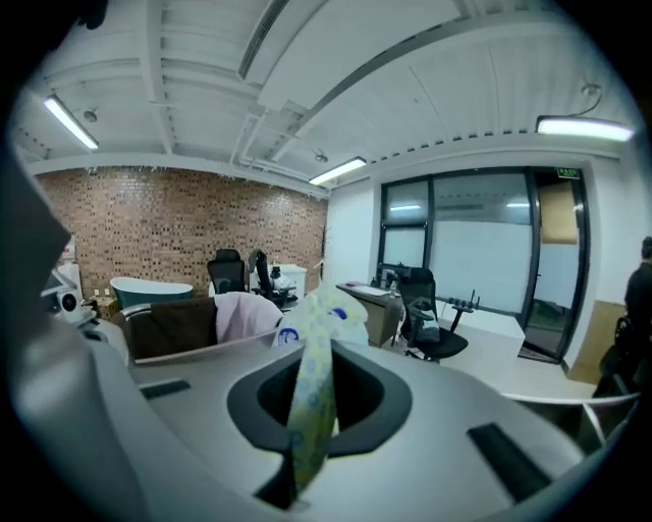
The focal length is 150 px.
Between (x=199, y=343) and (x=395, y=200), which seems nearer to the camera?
(x=199, y=343)

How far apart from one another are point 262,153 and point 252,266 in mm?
2077

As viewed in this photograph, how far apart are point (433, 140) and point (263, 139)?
2597 mm

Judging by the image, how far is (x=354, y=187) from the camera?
3121 millimetres

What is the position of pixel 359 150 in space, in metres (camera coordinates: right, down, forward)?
(0.560, -1.875, 2.219)

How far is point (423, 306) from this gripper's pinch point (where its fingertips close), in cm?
177.4

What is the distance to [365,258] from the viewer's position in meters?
2.869

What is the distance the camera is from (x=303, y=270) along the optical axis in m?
3.338

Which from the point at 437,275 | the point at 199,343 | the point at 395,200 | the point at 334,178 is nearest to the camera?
the point at 199,343

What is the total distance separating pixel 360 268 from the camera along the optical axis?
9.719 ft

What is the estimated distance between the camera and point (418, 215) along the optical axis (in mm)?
2384

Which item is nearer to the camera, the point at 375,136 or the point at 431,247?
the point at 375,136

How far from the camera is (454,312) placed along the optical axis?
1.844 m

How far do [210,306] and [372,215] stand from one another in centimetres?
282.3

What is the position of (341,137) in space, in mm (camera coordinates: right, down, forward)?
(241, -1870, 1925)

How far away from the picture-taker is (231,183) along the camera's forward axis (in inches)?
100.94

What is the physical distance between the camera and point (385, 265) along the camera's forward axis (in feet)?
9.014

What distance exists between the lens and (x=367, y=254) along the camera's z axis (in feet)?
9.303

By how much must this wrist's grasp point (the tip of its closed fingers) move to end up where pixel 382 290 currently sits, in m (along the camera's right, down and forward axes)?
(0.734, 0.299, 1.782)

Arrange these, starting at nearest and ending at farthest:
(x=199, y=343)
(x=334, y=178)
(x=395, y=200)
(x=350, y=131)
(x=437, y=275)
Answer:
1. (x=199, y=343)
2. (x=350, y=131)
3. (x=437, y=275)
4. (x=395, y=200)
5. (x=334, y=178)

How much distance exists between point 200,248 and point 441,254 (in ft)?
13.864

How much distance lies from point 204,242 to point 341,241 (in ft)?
9.223

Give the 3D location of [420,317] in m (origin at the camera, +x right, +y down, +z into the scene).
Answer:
(0.785, 0.457, 1.126)

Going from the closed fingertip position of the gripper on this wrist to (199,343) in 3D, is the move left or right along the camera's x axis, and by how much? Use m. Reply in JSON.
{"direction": "left", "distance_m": 0.414}

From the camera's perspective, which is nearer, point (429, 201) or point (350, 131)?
point (350, 131)

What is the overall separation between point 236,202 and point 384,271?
10.421 feet

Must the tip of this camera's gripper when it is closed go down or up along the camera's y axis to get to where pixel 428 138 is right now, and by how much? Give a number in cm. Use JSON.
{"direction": "up", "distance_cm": 183.4}
